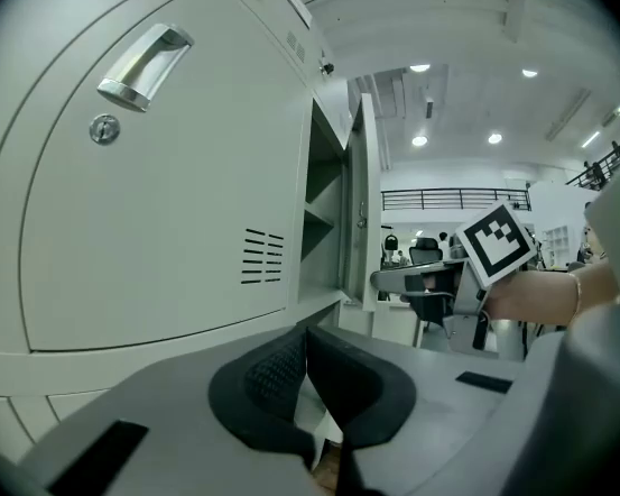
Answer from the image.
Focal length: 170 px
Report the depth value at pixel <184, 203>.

11 cm

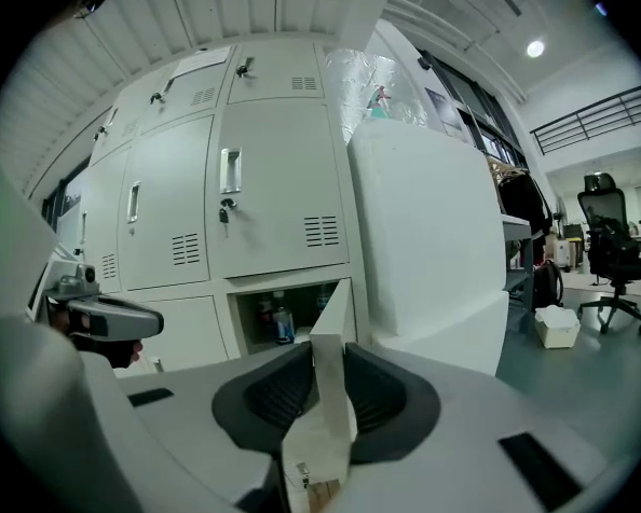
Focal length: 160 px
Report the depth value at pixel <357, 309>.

34 cm

